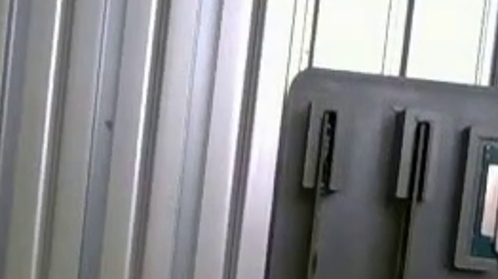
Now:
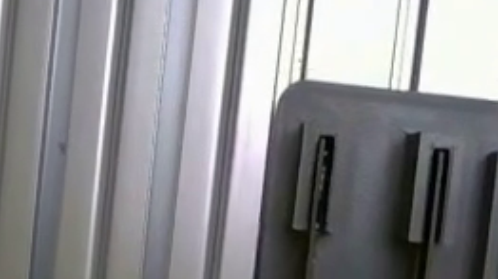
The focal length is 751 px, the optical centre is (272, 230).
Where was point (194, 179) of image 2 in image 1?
[220, 150]
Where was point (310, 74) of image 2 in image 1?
[316, 63]
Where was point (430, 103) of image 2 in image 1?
[415, 86]
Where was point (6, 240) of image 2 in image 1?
[64, 200]
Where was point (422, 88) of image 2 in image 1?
[409, 73]
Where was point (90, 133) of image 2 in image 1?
[134, 112]
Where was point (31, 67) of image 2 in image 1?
[85, 57]
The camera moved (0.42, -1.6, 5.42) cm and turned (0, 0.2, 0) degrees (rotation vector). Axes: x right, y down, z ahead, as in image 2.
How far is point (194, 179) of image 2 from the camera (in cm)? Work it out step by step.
In image 1: (220, 150)
Lens distortion: small
With the camera's turn undone = (220, 150) rotated by (0, -0.2, 0) degrees = (217, 150)
Disparity in y = 150 - 179 = -29 px
Pixels from centre = 150 - 230 = -80 px
Depth = (focal length * move down - pixels from centre * move ahead) / disparity = (751 * (-1.6) - (-80) * 5.42) / (-29) = (-1201.6 - (-433.6)) / (-29) = -768 / (-29) = 26.5 cm
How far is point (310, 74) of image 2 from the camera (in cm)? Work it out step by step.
In image 1: (316, 63)
Lens distortion: small
With the camera's turn undone = (316, 63) rotated by (0, -0.2, 0) degrees = (313, 63)
Disparity in y = 63 - 74 = -11 px
Pixels from centre = 63 - 230 = -167 px
Depth = (focal length * move down - pixels from centre * move ahead) / disparity = (751 * (-1.6) - (-167) * 5.42) / (-11) = (-1201.6 - (-905.14)) / (-11) = -296.46 / (-11) = 27.0 cm
